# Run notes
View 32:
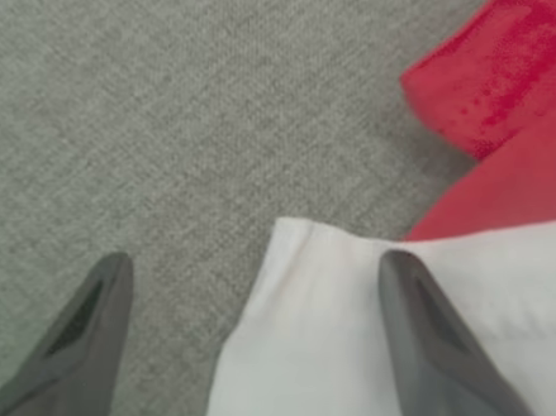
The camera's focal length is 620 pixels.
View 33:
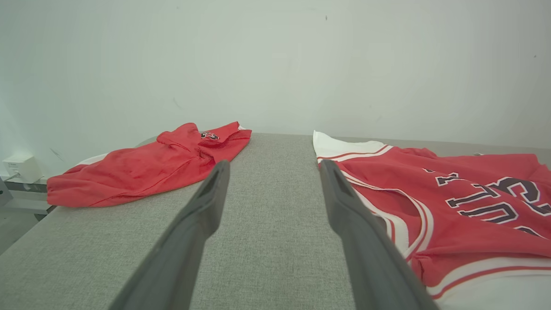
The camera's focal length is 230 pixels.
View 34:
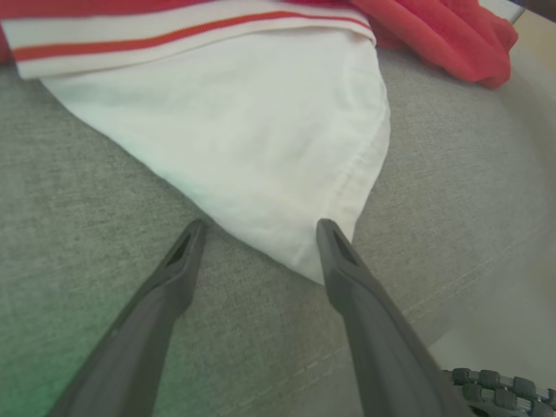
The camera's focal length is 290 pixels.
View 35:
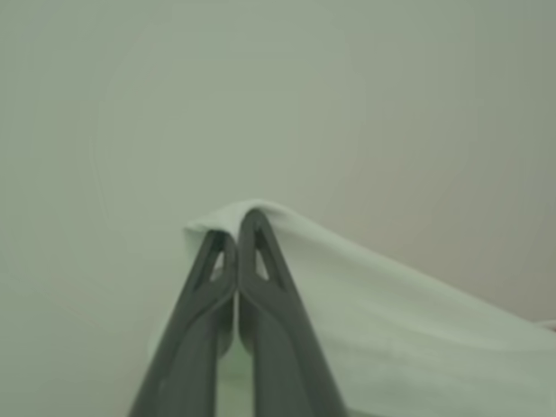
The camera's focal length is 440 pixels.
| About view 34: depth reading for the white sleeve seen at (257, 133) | 0.13 meters |
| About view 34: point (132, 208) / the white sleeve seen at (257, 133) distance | 0.06 meters |
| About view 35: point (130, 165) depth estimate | 0.25 meters |
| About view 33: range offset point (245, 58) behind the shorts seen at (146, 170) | 0.26 meters |
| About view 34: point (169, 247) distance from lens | 0.11 meters |
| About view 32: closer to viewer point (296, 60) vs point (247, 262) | point (247, 262) |
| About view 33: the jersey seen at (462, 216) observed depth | 0.25 meters |
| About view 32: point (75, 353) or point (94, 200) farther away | point (94, 200) |
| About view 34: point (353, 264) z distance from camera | 0.09 meters |
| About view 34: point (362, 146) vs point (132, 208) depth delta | 0.05 meters |
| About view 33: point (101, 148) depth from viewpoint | 0.73 meters |
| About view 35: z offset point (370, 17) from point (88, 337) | 0.07 meters |
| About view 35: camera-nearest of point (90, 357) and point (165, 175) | point (90, 357) |
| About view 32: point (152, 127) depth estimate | 0.15 meters |
